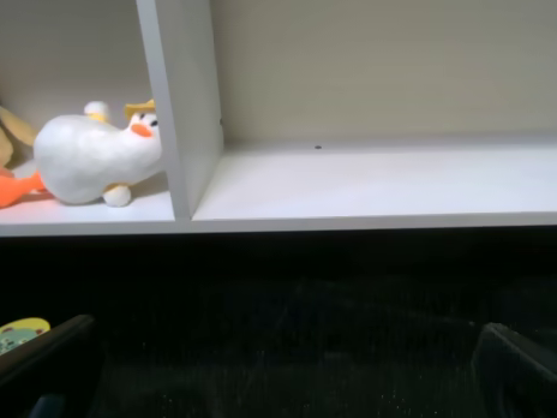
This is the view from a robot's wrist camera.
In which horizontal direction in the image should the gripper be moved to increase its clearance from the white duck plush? right
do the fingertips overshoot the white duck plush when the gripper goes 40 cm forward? yes
